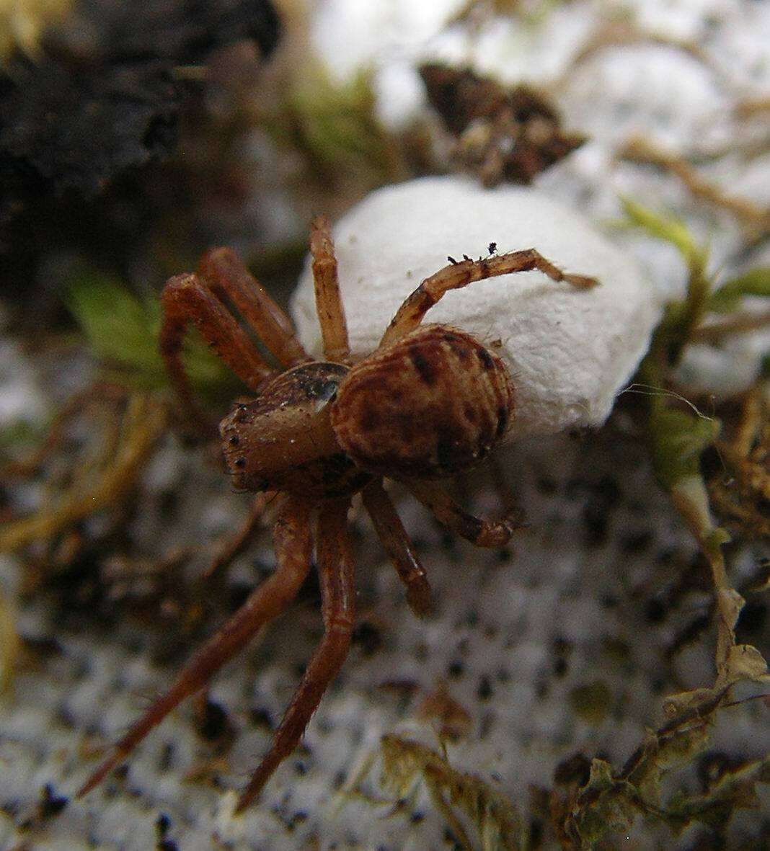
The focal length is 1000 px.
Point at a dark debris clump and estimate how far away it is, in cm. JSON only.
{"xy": [497, 125], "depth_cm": 2.2}
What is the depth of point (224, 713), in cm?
2.0
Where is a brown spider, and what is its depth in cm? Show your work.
Pixel: (334, 451)
Endpoints: (240, 808), (453, 264)
Apparent size = √((453 − 240)² + (808 − 264)²) = 584 px
True size ≈ 1.2 cm
Depth = focal length × true size ÷ apparent size = 1000 × 1.2 ÷ 584 = 2.1 cm
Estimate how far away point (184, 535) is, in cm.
2.2
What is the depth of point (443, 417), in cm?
1.9
